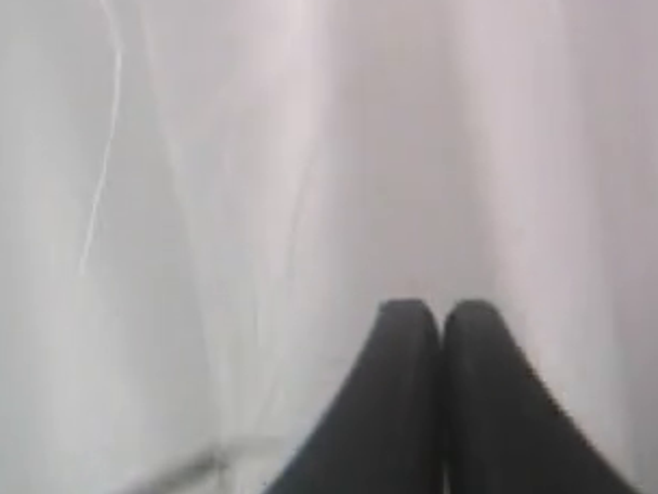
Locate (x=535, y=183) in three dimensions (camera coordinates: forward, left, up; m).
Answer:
(0.526, -0.103, 0.031)

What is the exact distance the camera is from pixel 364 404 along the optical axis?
0.319 ft

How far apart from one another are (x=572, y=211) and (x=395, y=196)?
94 mm

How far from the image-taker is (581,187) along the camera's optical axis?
523 mm

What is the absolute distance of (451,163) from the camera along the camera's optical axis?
549 millimetres

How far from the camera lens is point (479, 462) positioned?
0.09 m

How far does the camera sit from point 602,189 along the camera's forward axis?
20.93 inches

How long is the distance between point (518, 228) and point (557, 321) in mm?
49

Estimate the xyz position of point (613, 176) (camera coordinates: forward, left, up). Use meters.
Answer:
(0.534, -0.145, 0.035)

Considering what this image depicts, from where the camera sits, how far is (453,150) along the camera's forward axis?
0.55m

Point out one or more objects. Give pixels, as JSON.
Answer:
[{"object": "white curtain", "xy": [163, 53]}]

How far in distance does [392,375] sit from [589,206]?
17.23 inches

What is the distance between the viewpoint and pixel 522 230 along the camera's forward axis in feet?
1.72

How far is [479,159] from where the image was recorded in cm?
54.1
